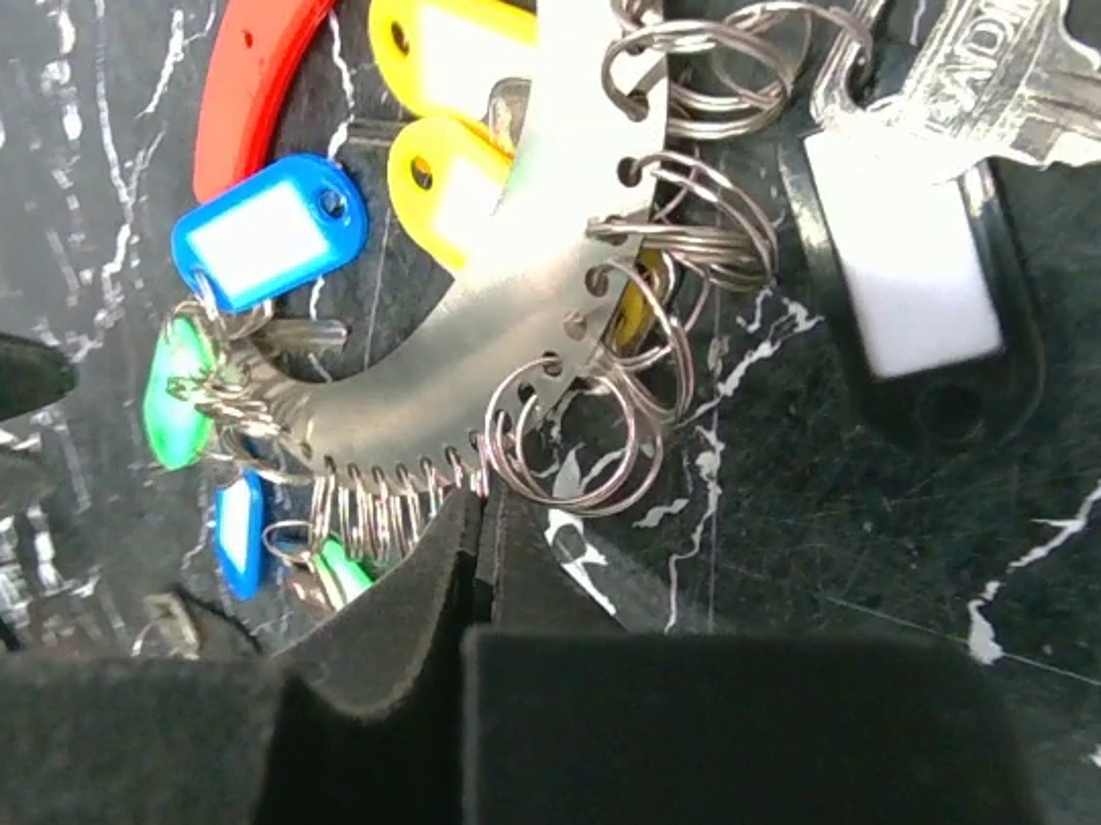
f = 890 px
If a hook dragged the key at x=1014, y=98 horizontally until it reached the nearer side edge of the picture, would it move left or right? Right.
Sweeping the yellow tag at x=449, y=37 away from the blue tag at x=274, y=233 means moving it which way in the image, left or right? Right.
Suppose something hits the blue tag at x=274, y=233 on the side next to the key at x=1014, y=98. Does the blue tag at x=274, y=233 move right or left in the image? Left.
